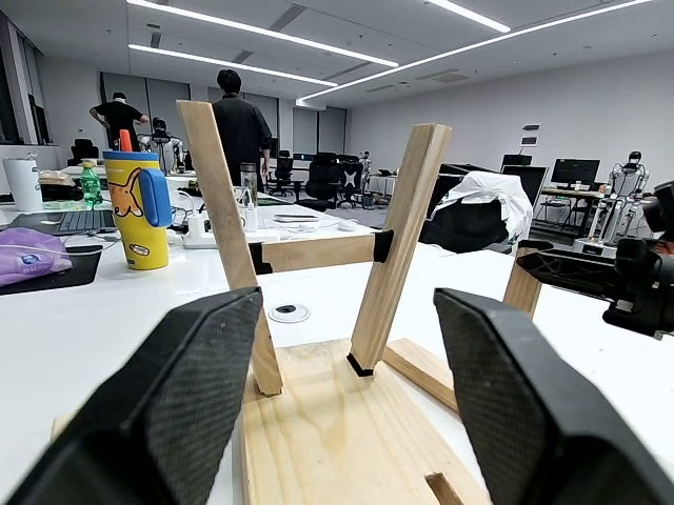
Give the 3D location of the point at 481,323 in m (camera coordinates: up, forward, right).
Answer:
(-0.011, 0.071, 0.031)

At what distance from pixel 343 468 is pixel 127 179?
0.569m

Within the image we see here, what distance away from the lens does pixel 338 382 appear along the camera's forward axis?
27.8 cm

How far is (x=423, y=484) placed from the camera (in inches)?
7.65

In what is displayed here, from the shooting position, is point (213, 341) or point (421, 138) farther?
point (421, 138)

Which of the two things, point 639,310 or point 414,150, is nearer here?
point 639,310

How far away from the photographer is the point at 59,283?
51.2cm

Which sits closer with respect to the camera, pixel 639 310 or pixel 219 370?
pixel 219 370

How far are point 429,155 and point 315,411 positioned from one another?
219mm

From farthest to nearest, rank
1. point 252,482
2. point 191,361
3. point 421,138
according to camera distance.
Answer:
point 421,138, point 252,482, point 191,361

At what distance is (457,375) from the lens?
0.274 ft

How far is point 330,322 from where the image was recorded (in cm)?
42.9

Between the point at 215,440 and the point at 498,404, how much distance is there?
60 millimetres

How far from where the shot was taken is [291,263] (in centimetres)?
24.8

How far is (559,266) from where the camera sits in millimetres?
251

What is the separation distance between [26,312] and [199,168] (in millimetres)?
412

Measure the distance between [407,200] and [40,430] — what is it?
13.37 inches

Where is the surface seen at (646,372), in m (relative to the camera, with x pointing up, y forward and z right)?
(-0.109, 0.354, 0.338)

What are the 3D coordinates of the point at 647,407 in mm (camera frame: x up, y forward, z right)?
(-125, 299, 287)

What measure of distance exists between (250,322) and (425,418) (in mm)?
204

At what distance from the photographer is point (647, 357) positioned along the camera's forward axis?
38.6cm

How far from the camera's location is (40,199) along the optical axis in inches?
41.85

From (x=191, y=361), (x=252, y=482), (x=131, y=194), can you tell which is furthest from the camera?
(x=131, y=194)
